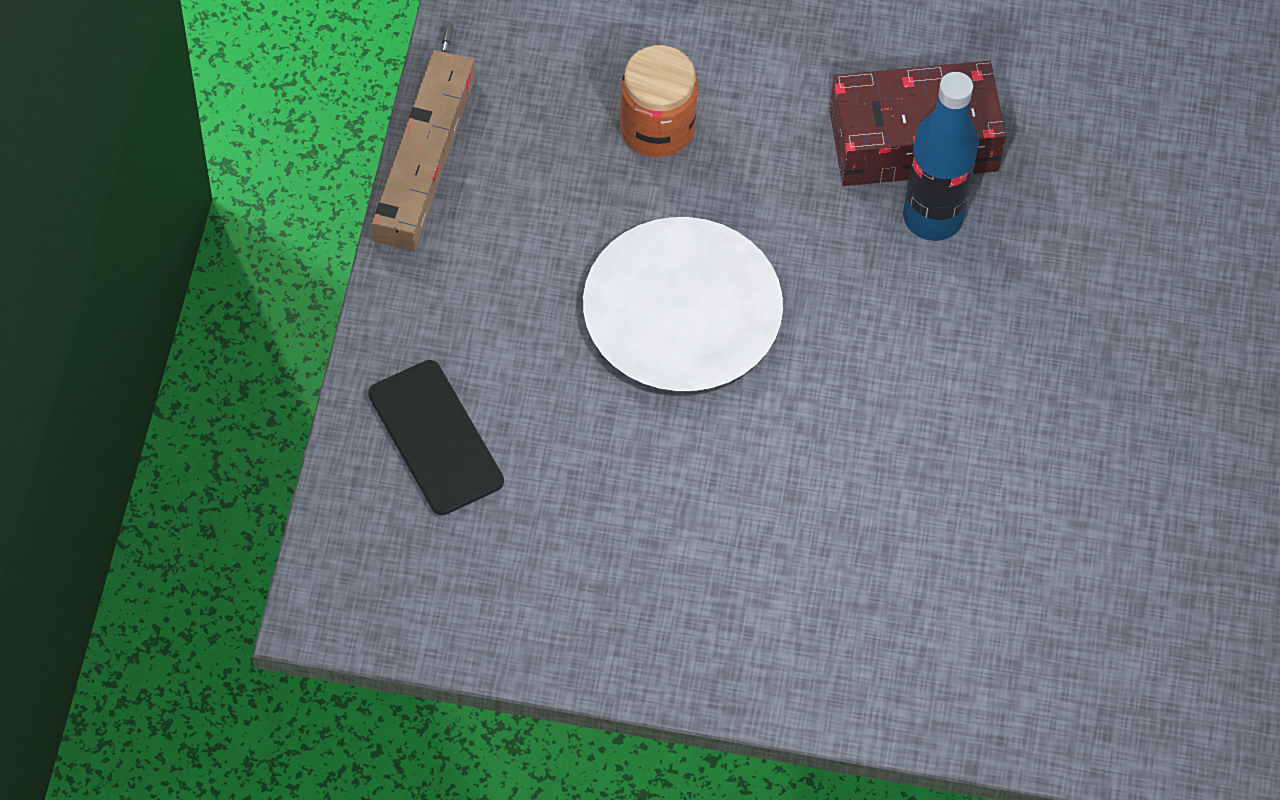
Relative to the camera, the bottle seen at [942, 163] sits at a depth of 3.43m.
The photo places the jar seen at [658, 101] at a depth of 3.50m.
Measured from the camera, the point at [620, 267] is 3.52m away.
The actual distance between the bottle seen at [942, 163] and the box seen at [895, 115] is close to 0.13m.
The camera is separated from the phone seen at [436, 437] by 3.43m.
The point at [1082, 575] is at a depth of 3.39m.
